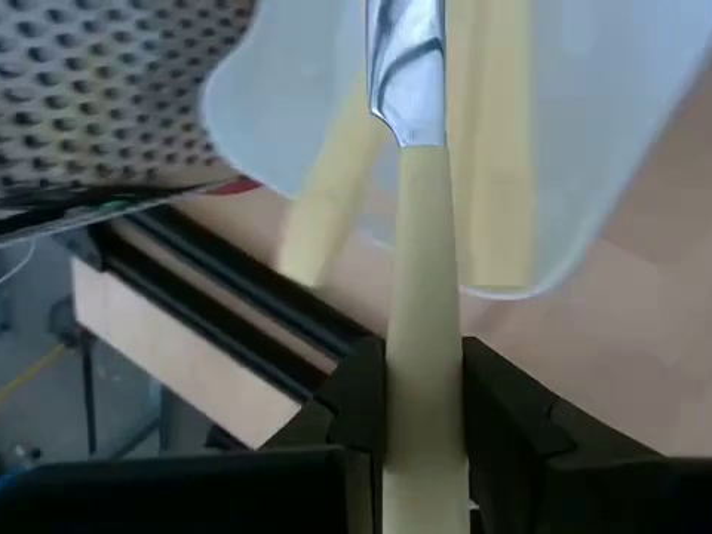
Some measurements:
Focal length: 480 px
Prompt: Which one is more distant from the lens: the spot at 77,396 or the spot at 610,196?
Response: the spot at 77,396

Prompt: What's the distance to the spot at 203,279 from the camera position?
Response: 346 mm

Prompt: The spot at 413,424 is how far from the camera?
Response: 84 mm

